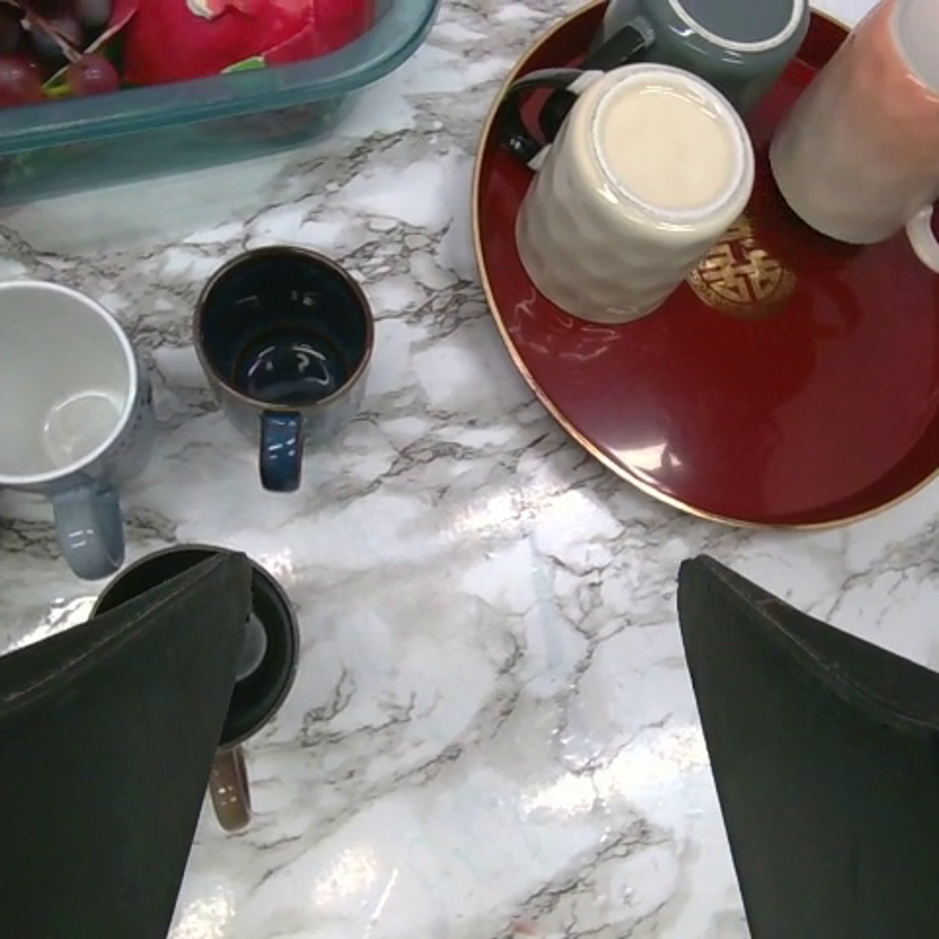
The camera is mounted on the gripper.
1. How far ahead of the fingertips, along the gripper's axis, is the cream mug at pixel x=636, y=186? Round it.
Roughly 21 centimeters
2. teleop check: sideways distance from claw to the grey mug at pixel x=705, y=30? Round it.
Right 10 centimeters
3. If the gripper moves 10 centimeters in the direction it points, is it still short of the grey mug at pixel x=705, y=30, or not? (Y/N)
Y
4. Is the cream mug at pixel x=636, y=186 further left than the gripper is? (Y/N)
N
